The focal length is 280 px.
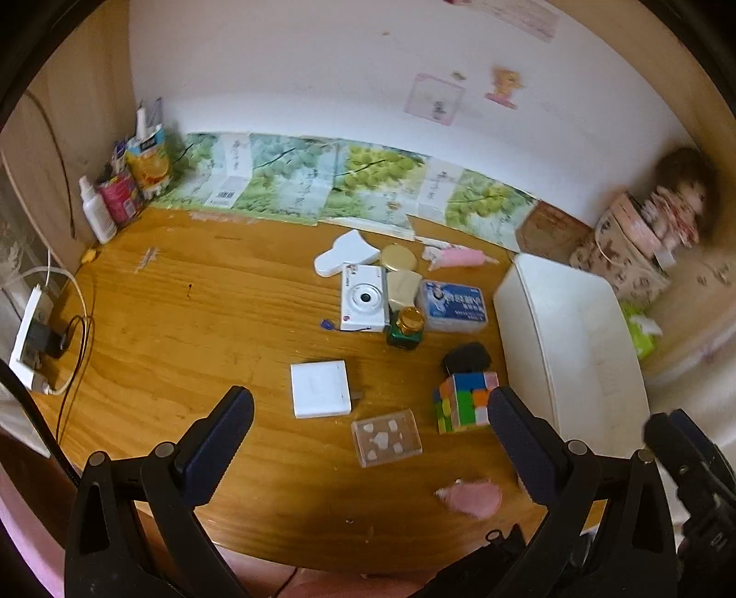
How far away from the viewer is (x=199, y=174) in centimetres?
44.4

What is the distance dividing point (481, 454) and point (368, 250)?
0.297 metres

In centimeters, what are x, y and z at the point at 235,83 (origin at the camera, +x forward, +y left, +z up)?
(30.1, 20.9, 35.1)

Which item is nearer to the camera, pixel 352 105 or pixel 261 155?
pixel 352 105

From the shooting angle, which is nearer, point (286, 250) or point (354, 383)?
point (354, 383)

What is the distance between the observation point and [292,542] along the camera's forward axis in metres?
0.198

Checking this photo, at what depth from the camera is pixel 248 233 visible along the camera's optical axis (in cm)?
38.6

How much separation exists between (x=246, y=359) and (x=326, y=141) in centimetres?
34.7

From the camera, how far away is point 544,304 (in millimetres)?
415

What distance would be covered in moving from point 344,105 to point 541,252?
489mm

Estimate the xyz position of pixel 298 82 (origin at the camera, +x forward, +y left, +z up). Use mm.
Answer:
(310, 103, 332)

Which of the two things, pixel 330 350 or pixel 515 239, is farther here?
pixel 515 239

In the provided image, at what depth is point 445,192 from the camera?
45.9 cm

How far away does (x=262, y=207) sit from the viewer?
0.421 metres

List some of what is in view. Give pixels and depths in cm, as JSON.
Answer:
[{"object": "wooden desk", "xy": [193, 322], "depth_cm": 29.8}]

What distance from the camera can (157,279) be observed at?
0.317 metres

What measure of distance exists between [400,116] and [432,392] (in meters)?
0.386

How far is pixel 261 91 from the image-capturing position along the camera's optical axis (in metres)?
0.319
